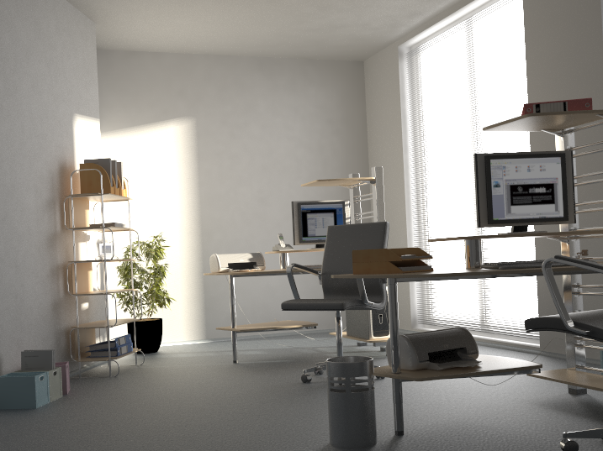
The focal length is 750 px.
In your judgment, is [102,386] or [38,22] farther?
[38,22]

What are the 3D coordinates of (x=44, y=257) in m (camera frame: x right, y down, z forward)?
(-1.86, 0.23, 5.36)

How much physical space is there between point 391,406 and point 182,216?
4.16m

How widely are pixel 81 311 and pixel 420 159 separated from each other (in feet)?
11.7

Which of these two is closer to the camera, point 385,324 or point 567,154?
point 567,154

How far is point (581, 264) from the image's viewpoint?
272 cm

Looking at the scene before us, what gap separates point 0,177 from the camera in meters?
4.80

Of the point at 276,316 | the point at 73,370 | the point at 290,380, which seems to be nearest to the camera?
the point at 290,380

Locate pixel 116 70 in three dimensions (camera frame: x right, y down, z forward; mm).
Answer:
(-1852, -1546, 7480)

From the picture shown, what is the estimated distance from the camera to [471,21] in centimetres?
657

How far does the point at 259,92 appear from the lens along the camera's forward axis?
800 centimetres

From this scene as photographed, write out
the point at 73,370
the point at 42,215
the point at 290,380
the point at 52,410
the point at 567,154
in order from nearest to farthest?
the point at 567,154
the point at 52,410
the point at 290,380
the point at 42,215
the point at 73,370

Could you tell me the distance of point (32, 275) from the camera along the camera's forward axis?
515cm

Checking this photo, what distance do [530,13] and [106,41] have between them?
388 cm

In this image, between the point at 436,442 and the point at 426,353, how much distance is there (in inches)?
16.2

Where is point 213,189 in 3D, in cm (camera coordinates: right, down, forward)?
(-92, -37, 775)

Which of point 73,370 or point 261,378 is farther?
point 73,370

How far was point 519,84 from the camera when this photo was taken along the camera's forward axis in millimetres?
6172

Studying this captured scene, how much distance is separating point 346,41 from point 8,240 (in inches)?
163

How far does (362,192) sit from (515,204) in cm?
457

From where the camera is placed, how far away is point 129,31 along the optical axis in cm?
693

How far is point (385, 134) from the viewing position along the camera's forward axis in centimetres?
800

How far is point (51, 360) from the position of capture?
15.3 ft
